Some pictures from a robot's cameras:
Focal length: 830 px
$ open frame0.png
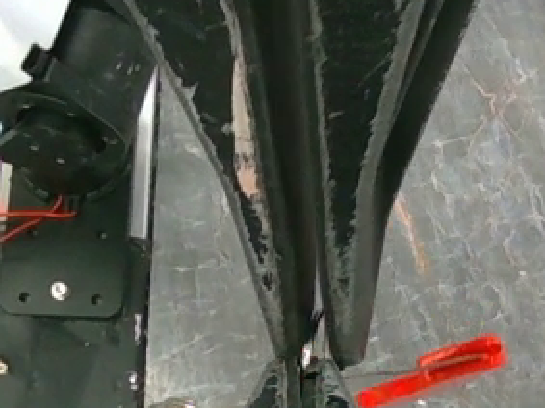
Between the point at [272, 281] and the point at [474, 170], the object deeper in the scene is the point at [474, 170].
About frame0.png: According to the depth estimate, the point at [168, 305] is 48.7 cm from the camera.
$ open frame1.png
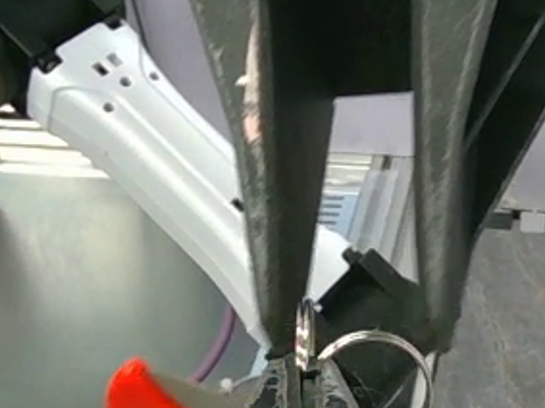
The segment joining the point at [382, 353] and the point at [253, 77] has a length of 29.8 cm.
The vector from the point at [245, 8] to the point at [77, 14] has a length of 32.6 cm.
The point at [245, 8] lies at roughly 16.0 cm from the camera.
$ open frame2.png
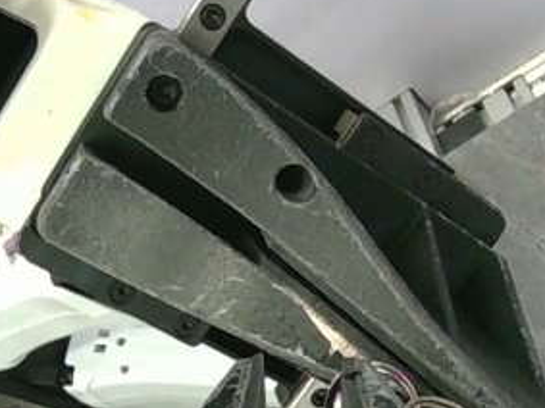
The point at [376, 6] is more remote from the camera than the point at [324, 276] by 51.2 cm.
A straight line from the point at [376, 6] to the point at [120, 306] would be 52.5 cm long.
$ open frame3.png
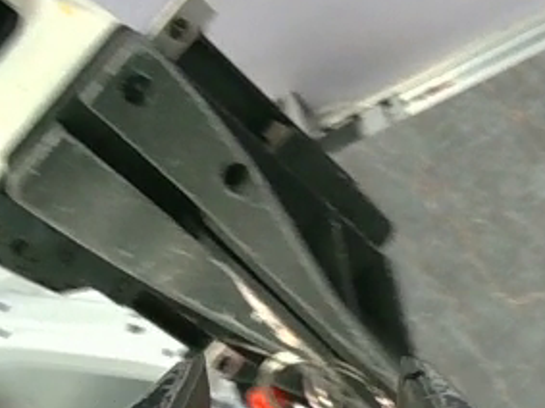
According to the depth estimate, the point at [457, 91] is 71.9 cm from the camera.
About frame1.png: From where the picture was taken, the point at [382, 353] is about 43.3 cm away.
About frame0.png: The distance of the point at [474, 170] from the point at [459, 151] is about 1.6 cm.
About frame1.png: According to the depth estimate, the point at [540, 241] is 65.7 cm from the camera.
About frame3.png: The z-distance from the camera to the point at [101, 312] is 51.6 cm.
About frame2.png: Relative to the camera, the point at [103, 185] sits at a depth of 17.5 cm.
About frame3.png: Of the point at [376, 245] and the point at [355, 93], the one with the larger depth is the point at [355, 93].
